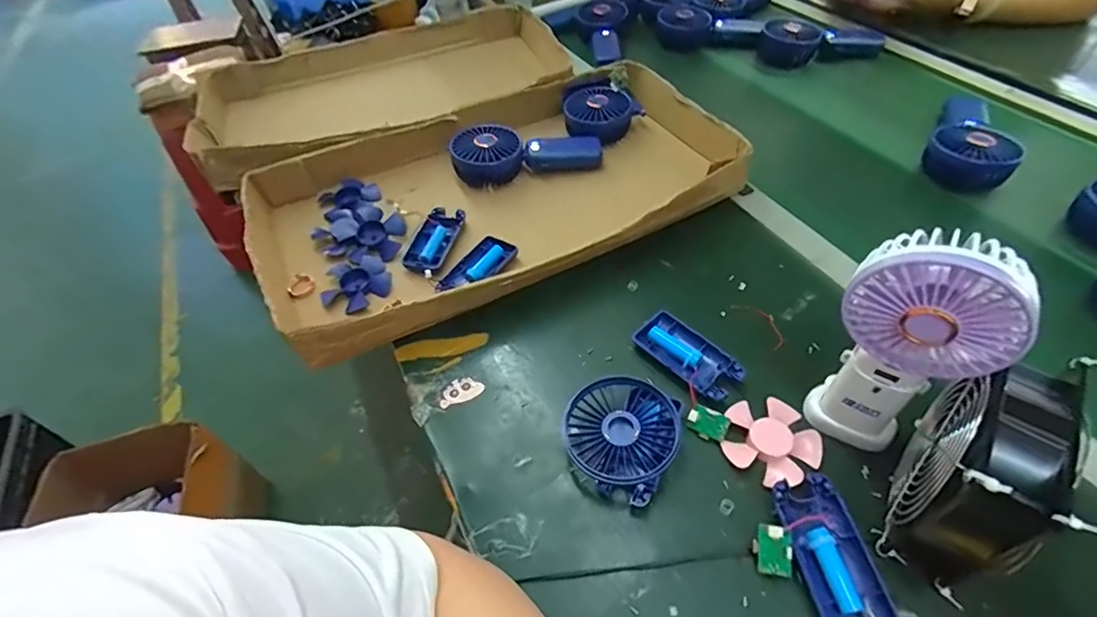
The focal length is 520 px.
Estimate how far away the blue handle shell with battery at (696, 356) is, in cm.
45.4
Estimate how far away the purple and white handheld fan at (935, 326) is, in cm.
34.0
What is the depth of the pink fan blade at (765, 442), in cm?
40.0
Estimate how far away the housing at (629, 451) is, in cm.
40.4
